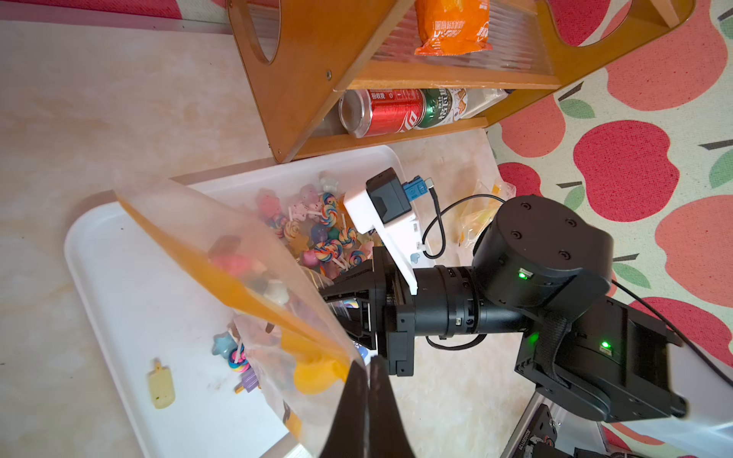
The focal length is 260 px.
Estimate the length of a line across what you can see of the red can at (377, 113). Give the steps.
True size ~ 12.2 cm
Opposite edges: (339, 113), (424, 113)
Apparent size = 424 - 339 = 85 px
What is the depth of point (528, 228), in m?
0.180
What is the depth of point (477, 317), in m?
0.214
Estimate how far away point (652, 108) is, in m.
0.449
